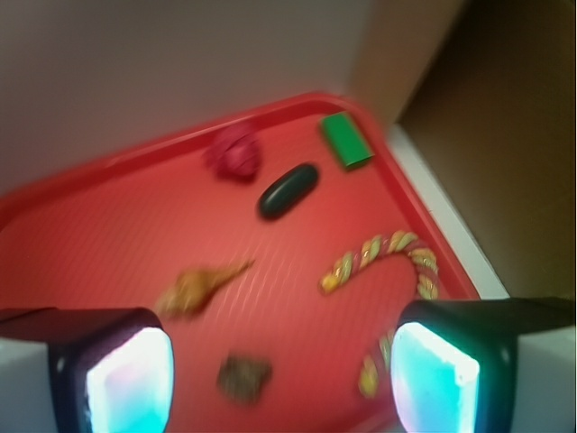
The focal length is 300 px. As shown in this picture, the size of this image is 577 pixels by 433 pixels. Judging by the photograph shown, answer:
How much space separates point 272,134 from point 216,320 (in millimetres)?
193

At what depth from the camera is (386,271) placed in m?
0.264

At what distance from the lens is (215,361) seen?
0.764ft

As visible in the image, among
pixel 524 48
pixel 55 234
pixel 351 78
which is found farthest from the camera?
pixel 351 78

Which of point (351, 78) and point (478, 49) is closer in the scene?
point (478, 49)

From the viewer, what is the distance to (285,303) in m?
0.252

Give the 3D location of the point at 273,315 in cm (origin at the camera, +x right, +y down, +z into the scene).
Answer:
(0.0, 7.9, 24.8)

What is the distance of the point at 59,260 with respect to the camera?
25.7cm

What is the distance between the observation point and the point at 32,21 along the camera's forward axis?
0.164 m

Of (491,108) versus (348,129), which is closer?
(491,108)

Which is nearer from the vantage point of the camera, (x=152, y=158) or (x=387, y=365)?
(x=387, y=365)

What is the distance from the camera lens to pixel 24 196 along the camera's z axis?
0.870ft

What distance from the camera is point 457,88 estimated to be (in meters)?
0.243

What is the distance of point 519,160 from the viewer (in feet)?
0.707

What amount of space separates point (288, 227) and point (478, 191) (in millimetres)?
177

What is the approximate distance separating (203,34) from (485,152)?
0.250 meters

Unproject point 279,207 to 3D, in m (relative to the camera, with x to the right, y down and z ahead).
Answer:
(0.004, -0.012, 0.270)

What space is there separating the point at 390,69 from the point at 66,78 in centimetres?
26.3

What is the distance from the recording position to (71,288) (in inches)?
9.79

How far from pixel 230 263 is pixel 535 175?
0.827ft

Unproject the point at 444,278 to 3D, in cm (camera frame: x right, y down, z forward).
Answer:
(15.1, 5.1, 25.8)

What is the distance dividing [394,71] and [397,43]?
0.078 feet

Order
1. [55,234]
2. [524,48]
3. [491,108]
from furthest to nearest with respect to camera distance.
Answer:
[55,234]
[491,108]
[524,48]
